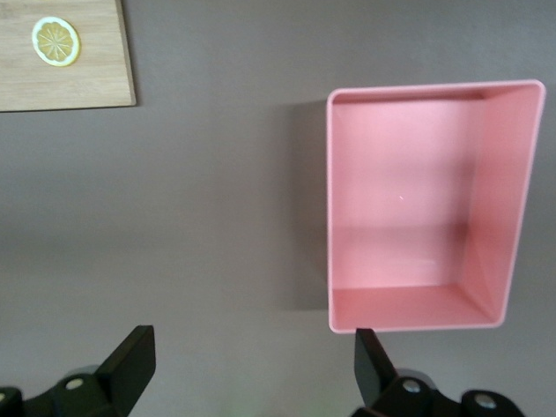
pixel column 42, row 11 z distance from camera (cm): 43.6
pixel column 465, row 337 distance from pixel column 345, row 160 (cm): 38.4
pixel column 455, row 173 z distance from camera (cm): 49.9
range to pixel column 513, row 215 (cm): 42.7
pixel column 465, row 337 z-depth (cm): 58.6
pixel column 44, row 244 distance from viewpoint (cm): 54.6
camera depth of pixel column 385, row 249 (cm): 53.7
